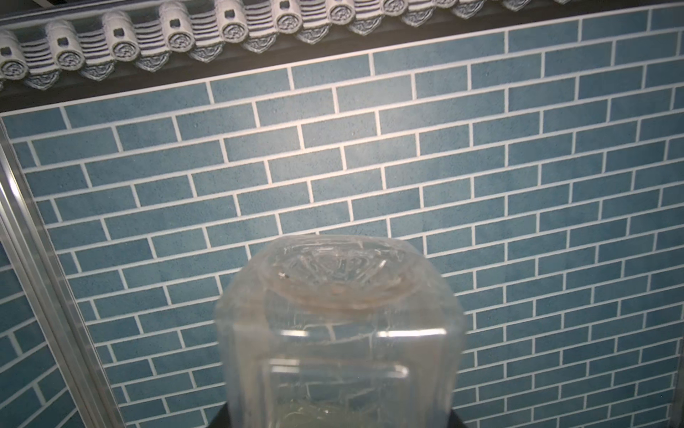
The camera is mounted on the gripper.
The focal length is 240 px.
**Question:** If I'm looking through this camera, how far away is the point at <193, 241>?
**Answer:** 41.1 cm

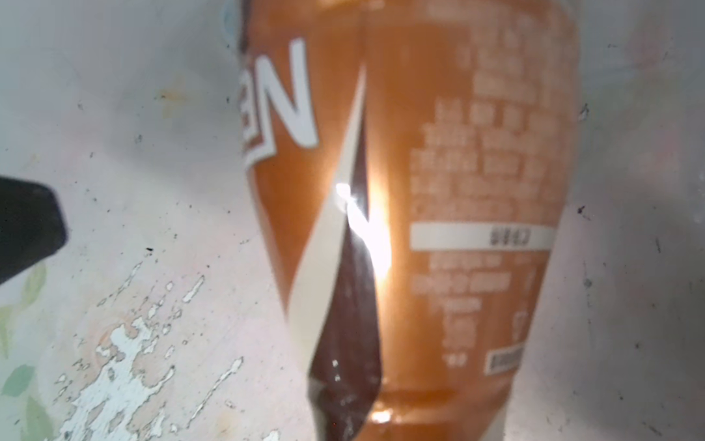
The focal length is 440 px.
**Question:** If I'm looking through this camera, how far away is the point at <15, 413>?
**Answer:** 26.5 cm

